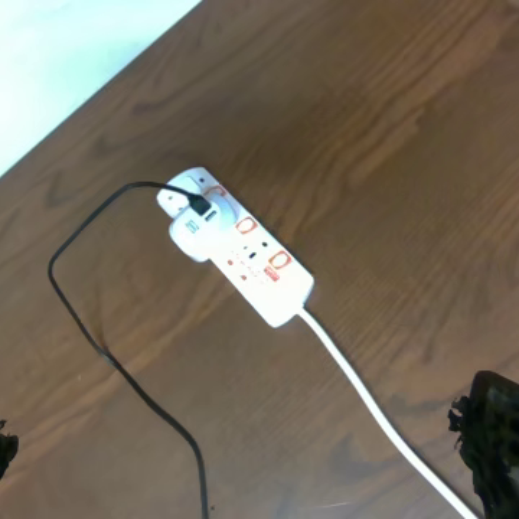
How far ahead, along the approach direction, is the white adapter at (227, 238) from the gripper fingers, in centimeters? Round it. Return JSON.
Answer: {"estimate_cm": 39}
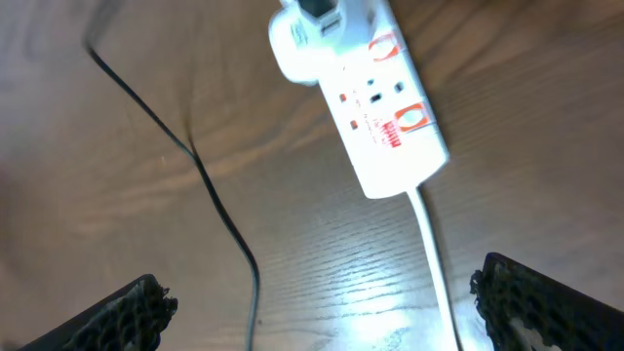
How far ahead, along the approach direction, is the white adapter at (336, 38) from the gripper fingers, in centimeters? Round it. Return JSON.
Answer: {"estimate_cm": 15}
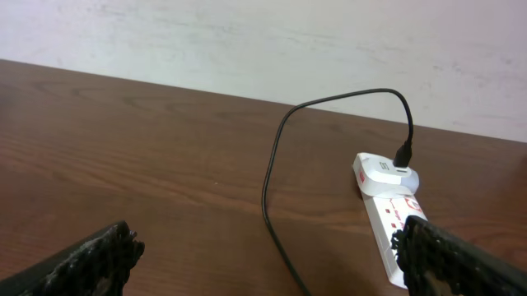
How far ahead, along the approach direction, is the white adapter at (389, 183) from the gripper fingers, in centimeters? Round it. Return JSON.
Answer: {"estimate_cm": 21}
